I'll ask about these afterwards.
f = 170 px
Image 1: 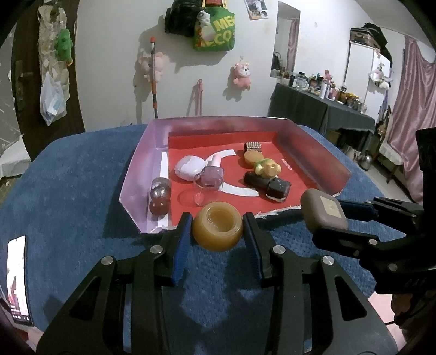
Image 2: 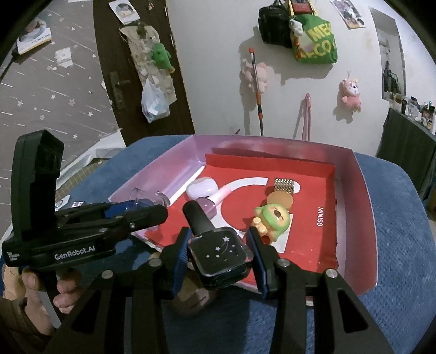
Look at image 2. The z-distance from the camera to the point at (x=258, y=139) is 28.0cm.
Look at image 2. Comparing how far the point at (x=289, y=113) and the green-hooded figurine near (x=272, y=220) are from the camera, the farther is the point at (x=289, y=113).
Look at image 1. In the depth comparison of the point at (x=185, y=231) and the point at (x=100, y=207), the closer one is the point at (x=185, y=231).
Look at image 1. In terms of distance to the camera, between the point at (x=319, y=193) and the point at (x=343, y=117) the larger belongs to the point at (x=343, y=117).
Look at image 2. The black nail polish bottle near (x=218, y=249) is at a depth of 9.6cm.
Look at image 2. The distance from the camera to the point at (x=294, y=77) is 95.2cm.
